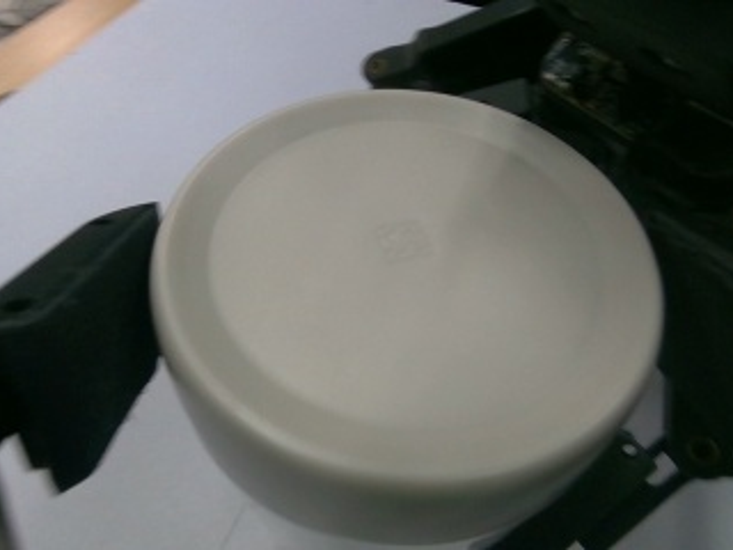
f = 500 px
depth check: the spot at x=310, y=383 vs the spot at x=168, y=118, which is farther
the spot at x=168, y=118
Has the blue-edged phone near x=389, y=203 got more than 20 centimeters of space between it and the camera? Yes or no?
can't see any blue-edged phone
